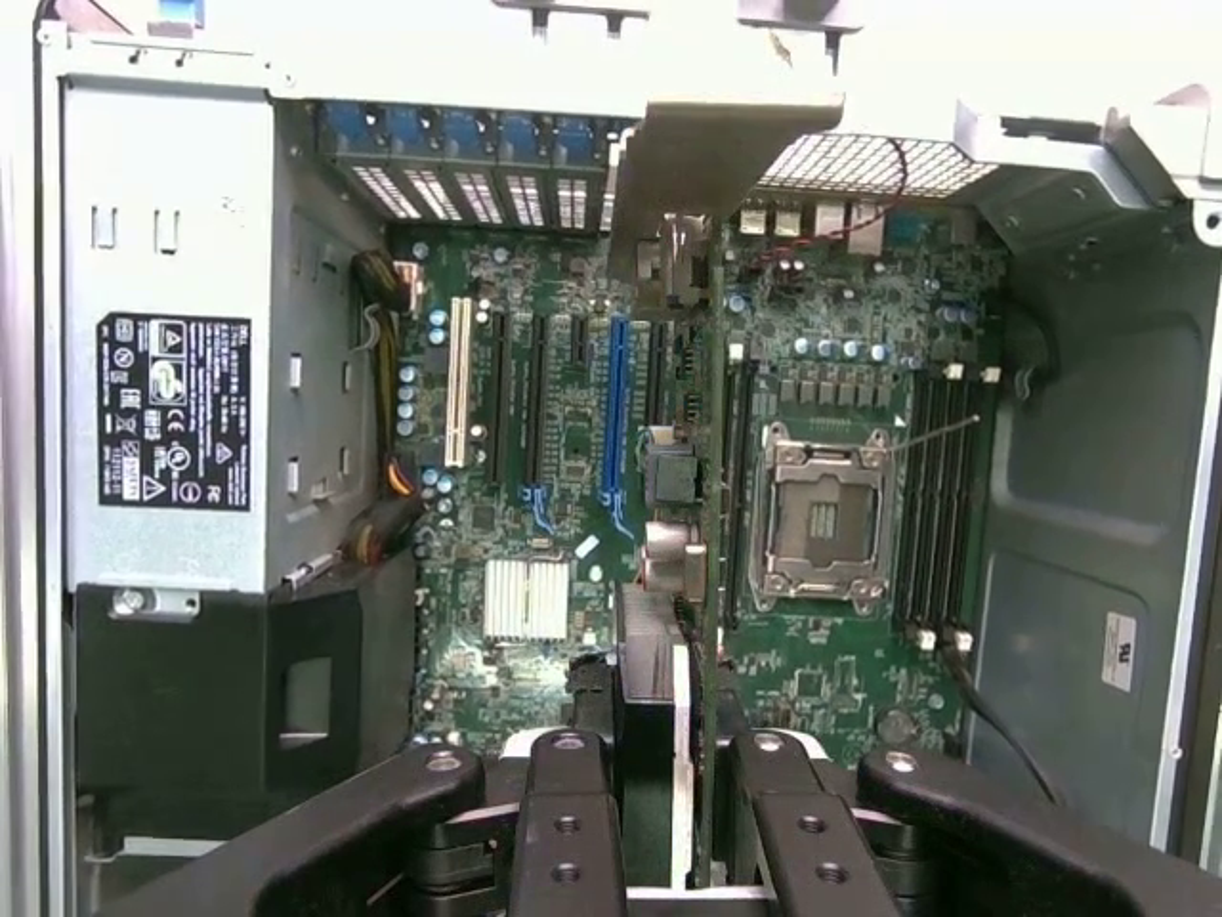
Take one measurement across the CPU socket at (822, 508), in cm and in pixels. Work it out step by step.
Real span ≈ 8.2 cm
Edges: (818, 596), (826, 445)
Span in the image = √((826 − 818)² + (596 − 445)²) = 151 px
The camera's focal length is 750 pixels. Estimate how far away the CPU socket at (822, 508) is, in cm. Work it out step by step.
Depth = focal length × real span / span in the image = 750 × 8.2 / 151 = 40.7 cm
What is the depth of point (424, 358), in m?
0.391
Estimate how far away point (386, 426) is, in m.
0.388
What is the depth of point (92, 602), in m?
0.252
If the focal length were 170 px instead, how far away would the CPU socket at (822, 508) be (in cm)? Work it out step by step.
Depth = focal length × real span / span in the image = 170 × 8.2 / 151 = 9.2 cm
